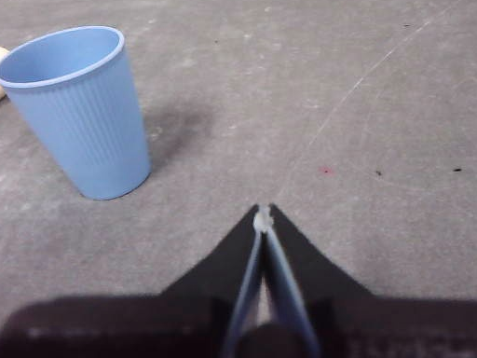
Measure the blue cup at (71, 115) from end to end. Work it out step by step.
Real span ~ 12.1 cm
Edge pixels: (53, 33), (91, 198)
Apparent span = sqrt((91 - 53)**2 + (198 - 33)**2) = 169 px
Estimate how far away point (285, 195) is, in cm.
29.2
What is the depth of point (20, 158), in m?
0.370
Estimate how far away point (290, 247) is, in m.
0.099
